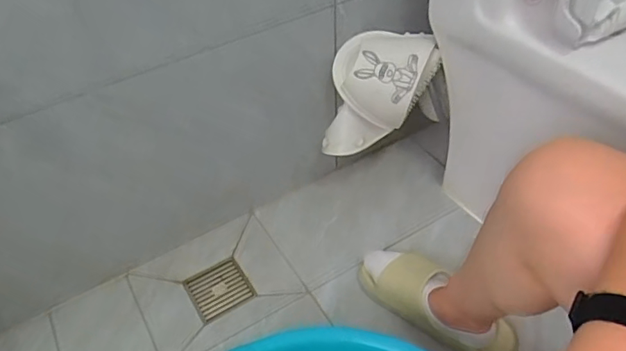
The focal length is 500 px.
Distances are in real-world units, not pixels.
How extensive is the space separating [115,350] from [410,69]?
658 millimetres

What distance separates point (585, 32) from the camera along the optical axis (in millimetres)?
629

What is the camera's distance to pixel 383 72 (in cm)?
83.0

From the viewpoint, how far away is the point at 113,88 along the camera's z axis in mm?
690

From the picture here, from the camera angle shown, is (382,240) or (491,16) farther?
(382,240)

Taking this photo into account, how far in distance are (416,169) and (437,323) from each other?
367mm

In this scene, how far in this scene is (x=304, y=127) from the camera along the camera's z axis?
0.910 metres

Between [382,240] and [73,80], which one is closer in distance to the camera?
[73,80]

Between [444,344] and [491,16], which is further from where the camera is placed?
[444,344]

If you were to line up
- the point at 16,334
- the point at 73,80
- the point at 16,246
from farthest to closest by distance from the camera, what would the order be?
the point at 16,334, the point at 16,246, the point at 73,80

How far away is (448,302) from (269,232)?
366 millimetres

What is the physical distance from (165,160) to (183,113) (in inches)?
3.60

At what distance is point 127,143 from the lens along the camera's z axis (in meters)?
0.753

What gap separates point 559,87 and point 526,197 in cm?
34.7

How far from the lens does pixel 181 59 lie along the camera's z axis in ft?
2.367

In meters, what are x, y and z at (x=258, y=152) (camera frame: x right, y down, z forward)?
(-0.098, -0.042, 0.896)

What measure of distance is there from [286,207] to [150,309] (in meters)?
0.309

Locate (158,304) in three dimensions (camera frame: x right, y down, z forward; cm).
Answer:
(-26.7, 22.2, 85.7)

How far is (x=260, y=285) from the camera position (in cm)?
87.0

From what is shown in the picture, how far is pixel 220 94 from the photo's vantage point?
79.0 centimetres

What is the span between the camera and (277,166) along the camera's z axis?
0.939 m

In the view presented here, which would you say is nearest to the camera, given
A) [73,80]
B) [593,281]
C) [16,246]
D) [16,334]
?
[593,281]

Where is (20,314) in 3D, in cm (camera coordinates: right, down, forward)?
(-49.2, 23.4, 83.3)
